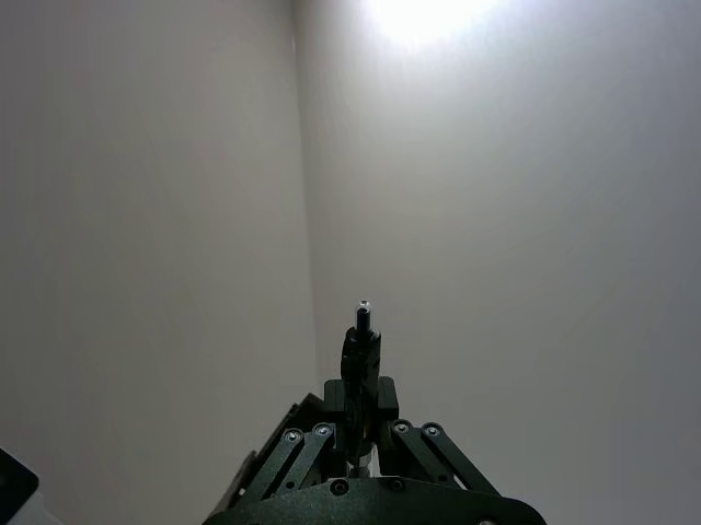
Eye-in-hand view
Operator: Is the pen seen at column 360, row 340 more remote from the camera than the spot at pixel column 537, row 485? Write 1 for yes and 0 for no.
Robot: 0
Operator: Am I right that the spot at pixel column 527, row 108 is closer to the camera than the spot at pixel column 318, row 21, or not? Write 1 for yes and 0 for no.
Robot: 1
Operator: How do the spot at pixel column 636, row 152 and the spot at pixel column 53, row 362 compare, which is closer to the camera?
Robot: The spot at pixel column 636, row 152 is closer.
